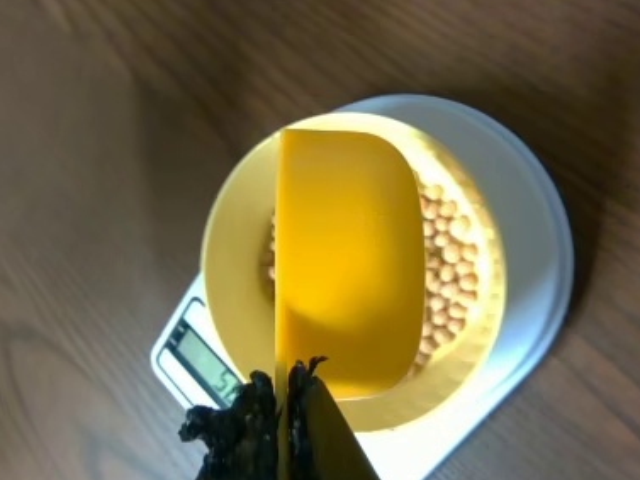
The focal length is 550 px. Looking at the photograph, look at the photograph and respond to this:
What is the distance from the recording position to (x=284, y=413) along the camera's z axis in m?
0.09

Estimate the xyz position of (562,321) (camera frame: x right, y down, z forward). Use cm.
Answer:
(10.7, 3.6, 25.6)

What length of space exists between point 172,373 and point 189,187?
0.11m

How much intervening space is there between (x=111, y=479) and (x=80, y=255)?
15.2 centimetres

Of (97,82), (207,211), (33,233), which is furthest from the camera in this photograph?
(33,233)

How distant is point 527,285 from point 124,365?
0.25 m

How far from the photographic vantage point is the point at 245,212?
240mm

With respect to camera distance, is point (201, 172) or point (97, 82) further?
point (97, 82)

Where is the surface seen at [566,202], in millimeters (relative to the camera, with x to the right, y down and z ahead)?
(109, -17, 256)

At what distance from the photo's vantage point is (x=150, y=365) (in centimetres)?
34.4

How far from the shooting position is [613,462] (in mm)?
249

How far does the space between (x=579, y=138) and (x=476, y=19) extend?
0.245 feet

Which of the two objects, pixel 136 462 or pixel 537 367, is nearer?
pixel 537 367

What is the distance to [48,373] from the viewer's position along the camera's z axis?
0.38 metres

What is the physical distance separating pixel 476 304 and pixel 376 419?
0.06 metres

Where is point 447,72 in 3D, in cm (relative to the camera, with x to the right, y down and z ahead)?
(6.2, -8.3, 27.6)

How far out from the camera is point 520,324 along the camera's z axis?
8.92 inches

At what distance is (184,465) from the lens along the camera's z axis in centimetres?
33.4

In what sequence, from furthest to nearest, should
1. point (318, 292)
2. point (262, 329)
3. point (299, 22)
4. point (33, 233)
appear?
point (33, 233) > point (299, 22) > point (262, 329) > point (318, 292)

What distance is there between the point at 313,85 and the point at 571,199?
141 mm

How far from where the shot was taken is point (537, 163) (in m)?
0.24

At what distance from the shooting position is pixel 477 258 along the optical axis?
212mm

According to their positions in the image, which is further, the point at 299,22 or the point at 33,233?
the point at 33,233
